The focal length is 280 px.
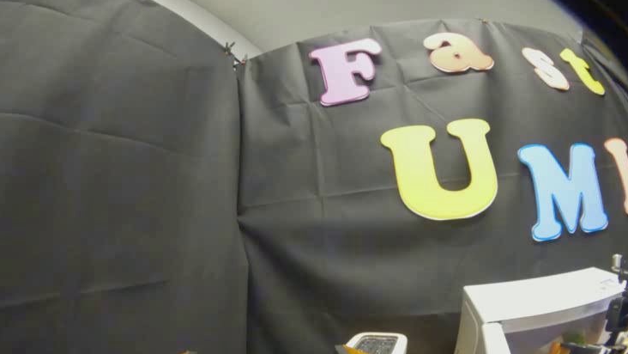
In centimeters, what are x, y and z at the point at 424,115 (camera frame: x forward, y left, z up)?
(85.2, -37.2, 24.4)

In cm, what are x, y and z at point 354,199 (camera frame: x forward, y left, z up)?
(81.7, -12.3, -7.4)

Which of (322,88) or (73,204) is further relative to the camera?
(322,88)

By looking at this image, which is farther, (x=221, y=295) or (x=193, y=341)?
(x=221, y=295)

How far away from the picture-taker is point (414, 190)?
77.0 centimetres

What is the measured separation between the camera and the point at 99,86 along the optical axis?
0.520m

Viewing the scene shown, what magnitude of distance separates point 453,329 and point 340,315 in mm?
355

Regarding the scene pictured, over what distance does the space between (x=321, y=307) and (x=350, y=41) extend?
117.6 centimetres

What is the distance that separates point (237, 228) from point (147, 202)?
339 mm

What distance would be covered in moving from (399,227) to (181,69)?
3.041 feet

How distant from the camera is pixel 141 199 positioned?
0.562m

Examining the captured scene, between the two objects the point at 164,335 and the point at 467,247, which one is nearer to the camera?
the point at 164,335

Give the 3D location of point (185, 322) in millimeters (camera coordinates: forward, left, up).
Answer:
(547, 319, -414)

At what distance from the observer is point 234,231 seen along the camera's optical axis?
0.836m

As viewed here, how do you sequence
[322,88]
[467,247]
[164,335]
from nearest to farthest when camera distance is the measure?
[164,335] → [467,247] → [322,88]

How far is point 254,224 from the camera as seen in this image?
0.869 metres

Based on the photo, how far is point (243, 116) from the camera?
109.2 centimetres

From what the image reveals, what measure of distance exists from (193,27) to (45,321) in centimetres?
131.1

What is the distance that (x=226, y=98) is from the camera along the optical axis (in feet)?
3.446

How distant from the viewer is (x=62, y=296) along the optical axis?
0.303 meters

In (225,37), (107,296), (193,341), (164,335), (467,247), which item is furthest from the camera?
(225,37)

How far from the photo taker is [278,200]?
34.77 inches

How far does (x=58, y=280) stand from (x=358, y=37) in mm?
1386
